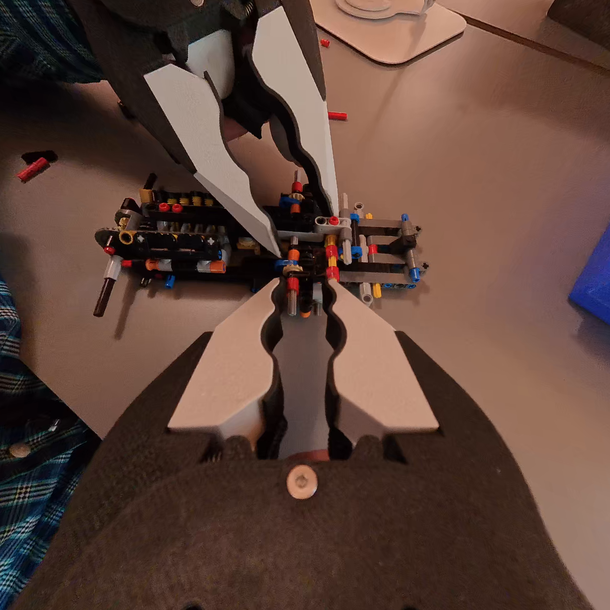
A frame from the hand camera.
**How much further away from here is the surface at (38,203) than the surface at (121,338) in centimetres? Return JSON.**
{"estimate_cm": 3.5}

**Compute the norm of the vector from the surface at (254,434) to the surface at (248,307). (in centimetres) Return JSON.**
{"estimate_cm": 5.0}

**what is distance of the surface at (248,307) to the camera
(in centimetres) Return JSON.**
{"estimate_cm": 10.6}

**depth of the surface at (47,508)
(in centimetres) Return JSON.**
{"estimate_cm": 17.1}

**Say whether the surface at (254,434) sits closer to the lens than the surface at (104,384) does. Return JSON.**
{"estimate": true}

